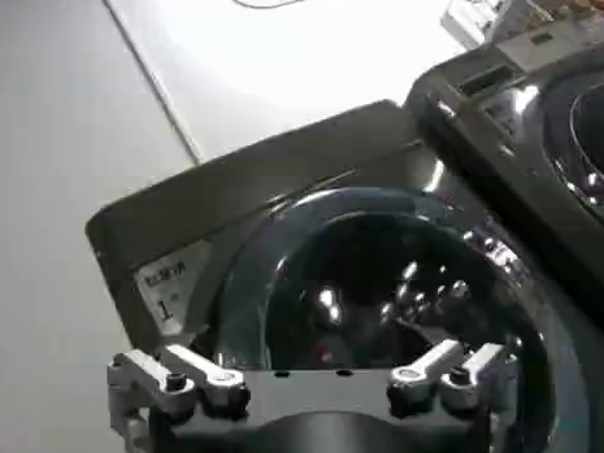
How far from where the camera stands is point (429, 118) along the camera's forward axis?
3.098 feet

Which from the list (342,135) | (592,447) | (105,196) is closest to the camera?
(592,447)

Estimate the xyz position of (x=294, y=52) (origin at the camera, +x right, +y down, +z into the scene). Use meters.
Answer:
(-0.043, -0.912, 2.261)

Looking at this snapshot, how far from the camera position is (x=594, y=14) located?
117.2cm

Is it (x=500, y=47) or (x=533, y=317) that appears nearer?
(x=533, y=317)

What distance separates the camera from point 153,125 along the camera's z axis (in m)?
1.848

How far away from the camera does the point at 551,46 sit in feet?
3.502

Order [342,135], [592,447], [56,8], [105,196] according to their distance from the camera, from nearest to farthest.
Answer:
[592,447] → [342,135] → [105,196] → [56,8]

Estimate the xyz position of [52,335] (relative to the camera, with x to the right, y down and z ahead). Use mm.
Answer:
(-790, 346, 1318)

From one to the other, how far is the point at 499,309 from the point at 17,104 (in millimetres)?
2015

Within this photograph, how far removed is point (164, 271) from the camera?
65.2cm

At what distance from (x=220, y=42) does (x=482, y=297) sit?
2014mm

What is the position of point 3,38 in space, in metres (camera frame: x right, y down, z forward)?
(-1.434, -0.903, 2.008)

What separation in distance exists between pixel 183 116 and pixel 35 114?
0.617 meters

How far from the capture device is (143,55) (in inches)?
82.34

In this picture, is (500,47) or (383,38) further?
(383,38)

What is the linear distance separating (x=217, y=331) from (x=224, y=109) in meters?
1.563

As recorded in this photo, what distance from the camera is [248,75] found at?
2.124 meters

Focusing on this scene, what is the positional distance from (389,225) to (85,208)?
1300 millimetres

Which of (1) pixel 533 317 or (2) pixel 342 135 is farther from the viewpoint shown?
(2) pixel 342 135

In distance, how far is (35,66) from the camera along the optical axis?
1935mm

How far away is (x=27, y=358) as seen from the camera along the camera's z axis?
1269mm

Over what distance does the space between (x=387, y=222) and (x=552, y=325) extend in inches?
11.23
